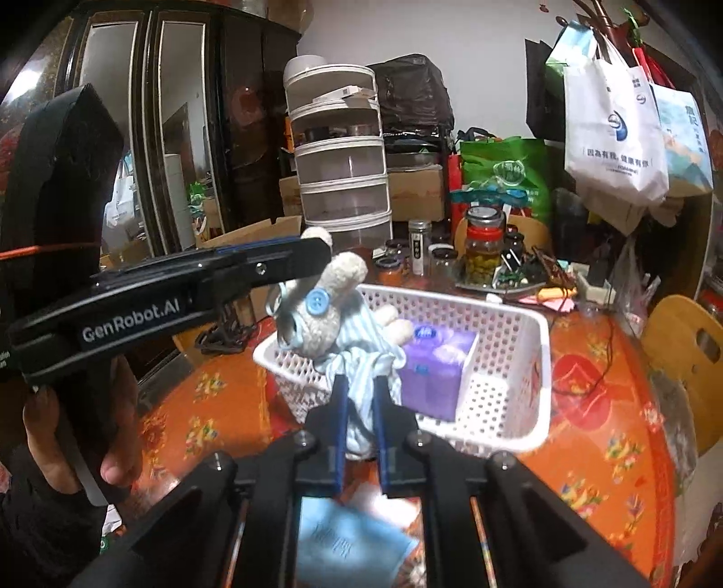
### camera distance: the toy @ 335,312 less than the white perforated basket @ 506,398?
yep

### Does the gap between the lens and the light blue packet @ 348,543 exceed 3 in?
yep

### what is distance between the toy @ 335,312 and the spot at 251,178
My estimate is 132.5 cm.

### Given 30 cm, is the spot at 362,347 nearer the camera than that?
yep

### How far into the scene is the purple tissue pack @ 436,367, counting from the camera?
27.8 cm from the camera.

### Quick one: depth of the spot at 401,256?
Looks like 65.9 cm.

